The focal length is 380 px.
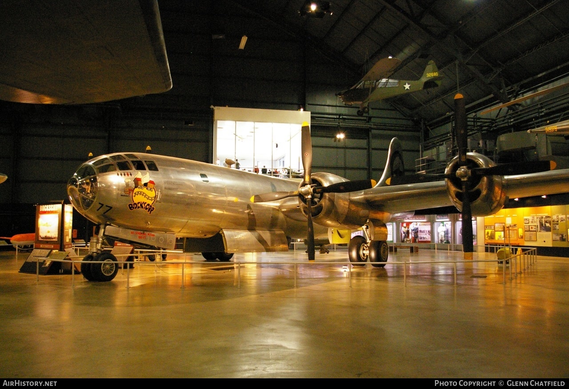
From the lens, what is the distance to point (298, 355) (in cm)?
463

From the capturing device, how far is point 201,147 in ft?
111

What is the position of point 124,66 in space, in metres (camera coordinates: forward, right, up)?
(3.64, -1.52, 1.21)

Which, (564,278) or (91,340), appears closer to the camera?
(91,340)

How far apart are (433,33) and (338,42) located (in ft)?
37.0

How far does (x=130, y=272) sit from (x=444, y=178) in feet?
39.5

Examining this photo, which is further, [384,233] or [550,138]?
[550,138]

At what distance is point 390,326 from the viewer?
615 cm

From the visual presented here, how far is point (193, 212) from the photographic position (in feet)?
42.4

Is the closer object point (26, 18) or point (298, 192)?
point (26, 18)

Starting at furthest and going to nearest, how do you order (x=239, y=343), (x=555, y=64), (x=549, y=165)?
1. (x=555, y=64)
2. (x=549, y=165)
3. (x=239, y=343)

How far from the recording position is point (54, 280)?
39.9 feet

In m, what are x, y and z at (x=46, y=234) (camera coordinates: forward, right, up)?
(15.20, -9.43, -1.58)

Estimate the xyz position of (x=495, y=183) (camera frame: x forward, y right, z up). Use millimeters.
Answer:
(12047, 6621, 349)

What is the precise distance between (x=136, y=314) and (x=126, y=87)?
4.59 metres

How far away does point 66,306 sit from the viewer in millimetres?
7816

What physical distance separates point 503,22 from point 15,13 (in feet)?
88.0

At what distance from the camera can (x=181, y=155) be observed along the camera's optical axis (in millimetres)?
33438

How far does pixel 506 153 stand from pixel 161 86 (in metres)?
27.1

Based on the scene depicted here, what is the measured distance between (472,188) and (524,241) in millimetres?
18294

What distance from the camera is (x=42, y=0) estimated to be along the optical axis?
2.50 m

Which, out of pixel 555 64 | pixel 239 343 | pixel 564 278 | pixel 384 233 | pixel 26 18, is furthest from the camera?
pixel 555 64

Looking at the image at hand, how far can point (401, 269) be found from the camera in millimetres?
16562
